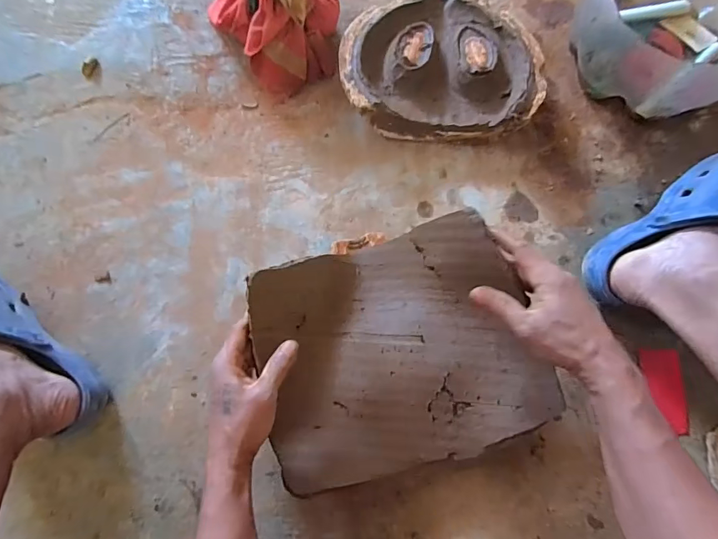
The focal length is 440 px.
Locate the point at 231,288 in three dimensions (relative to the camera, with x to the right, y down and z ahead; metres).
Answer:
(-0.168, 0.026, 0.564)

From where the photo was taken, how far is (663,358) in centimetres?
54.0

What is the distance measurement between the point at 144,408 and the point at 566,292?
48.3 centimetres

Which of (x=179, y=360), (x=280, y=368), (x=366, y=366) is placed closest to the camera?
(x=280, y=368)

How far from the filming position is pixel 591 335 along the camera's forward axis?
1.259 feet

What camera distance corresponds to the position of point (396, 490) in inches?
19.44

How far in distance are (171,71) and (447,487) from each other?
68.7cm

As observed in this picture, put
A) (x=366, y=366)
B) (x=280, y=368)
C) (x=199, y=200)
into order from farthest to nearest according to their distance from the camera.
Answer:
(x=199, y=200) → (x=366, y=366) → (x=280, y=368)

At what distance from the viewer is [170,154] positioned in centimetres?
61.8

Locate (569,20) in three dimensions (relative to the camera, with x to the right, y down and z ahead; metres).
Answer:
(0.324, -0.383, 0.691)

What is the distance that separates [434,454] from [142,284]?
0.416 m

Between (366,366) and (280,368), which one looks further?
(366,366)

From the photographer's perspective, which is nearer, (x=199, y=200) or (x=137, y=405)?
(x=137, y=405)

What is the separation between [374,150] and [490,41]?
0.217 meters

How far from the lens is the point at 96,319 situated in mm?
542

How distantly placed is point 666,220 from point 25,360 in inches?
28.60

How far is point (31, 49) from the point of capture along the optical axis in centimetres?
65.0

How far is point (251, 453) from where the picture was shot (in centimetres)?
39.1

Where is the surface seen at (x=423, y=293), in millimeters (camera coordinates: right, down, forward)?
(73, 28, 499)

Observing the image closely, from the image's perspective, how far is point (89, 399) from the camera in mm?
474

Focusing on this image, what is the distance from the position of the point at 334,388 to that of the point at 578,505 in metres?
0.314

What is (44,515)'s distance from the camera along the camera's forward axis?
47.9 cm

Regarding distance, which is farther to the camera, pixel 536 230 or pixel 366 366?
pixel 536 230
